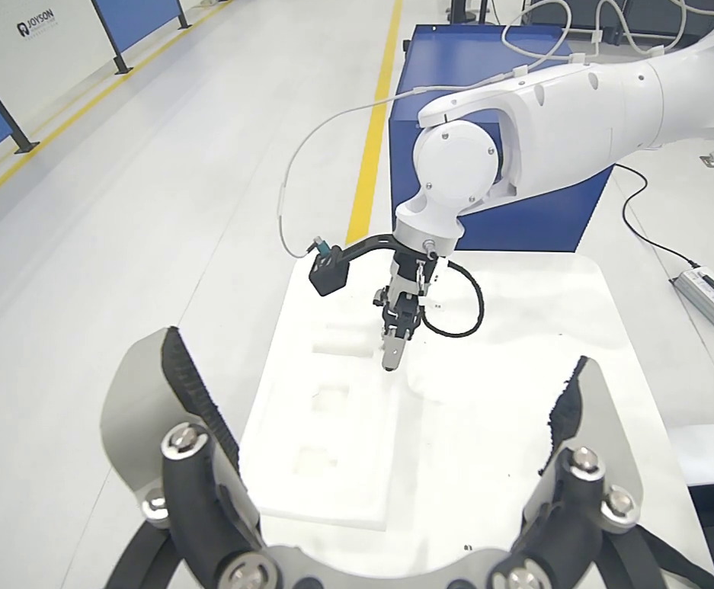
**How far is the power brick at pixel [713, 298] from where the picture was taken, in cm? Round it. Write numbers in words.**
One hundred twenty-three centimetres.

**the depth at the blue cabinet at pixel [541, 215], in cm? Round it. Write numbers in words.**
Seventy-three centimetres.

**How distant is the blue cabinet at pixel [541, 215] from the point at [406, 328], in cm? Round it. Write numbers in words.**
Forty-six centimetres.

